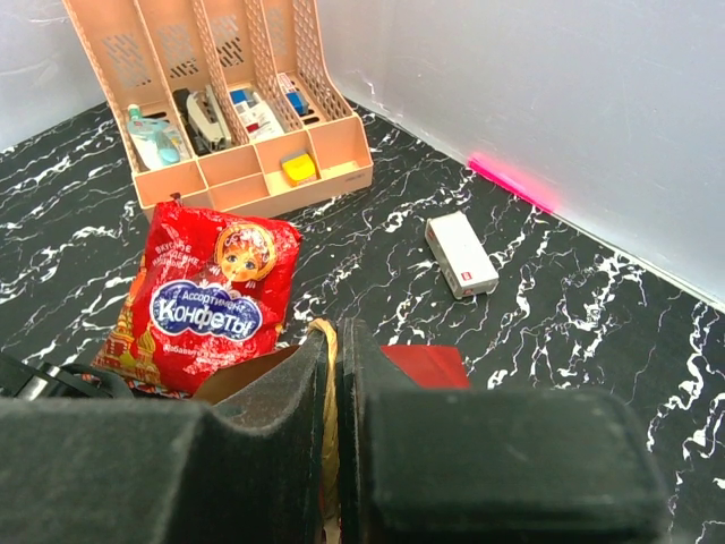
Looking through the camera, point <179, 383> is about 472 millimetres away.
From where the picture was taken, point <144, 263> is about 507 millimetres away.
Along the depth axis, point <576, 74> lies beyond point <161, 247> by 79 millimetres.
